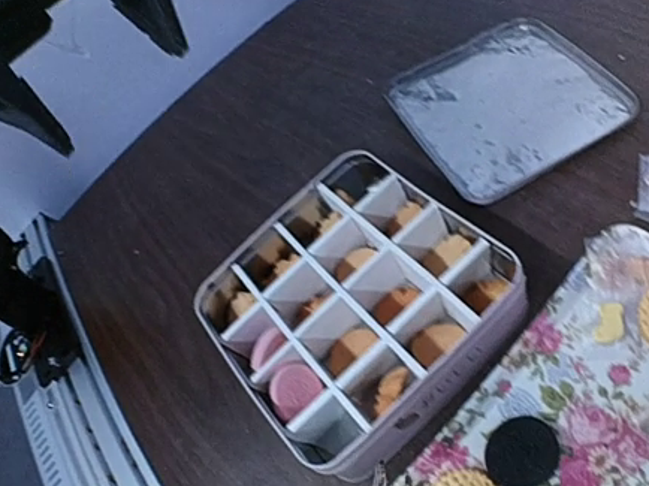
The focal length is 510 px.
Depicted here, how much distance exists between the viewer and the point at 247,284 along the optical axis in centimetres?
37.9

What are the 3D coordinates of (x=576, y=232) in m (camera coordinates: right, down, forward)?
(0.184, -0.008, 0.341)

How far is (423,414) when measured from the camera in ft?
1.005

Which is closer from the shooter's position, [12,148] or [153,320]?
[153,320]

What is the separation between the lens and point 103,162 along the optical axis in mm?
698

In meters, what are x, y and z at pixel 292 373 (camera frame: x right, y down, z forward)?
(-0.023, 0.087, 0.335)

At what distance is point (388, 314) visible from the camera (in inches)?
13.95

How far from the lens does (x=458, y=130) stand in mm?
438

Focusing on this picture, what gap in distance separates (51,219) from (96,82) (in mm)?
216

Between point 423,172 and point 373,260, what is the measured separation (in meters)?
0.127

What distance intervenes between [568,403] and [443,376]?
83 millimetres

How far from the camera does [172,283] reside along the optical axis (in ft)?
1.608

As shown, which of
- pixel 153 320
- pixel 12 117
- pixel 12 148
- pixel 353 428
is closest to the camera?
pixel 12 117

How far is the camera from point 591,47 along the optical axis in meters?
0.432

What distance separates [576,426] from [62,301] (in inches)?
21.82

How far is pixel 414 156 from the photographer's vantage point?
17.55 inches

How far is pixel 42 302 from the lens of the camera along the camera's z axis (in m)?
0.529

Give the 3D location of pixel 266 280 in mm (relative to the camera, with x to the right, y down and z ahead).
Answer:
(-47, 30, 409)

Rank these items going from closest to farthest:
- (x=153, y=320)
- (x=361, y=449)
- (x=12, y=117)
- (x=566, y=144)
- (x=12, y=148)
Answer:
(x=12, y=117) < (x=361, y=449) < (x=566, y=144) < (x=153, y=320) < (x=12, y=148)

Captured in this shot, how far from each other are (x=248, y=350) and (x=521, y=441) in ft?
0.661

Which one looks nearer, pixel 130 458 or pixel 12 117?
pixel 12 117

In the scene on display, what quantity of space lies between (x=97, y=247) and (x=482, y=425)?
48.7 cm

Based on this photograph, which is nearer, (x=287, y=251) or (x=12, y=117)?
(x=12, y=117)
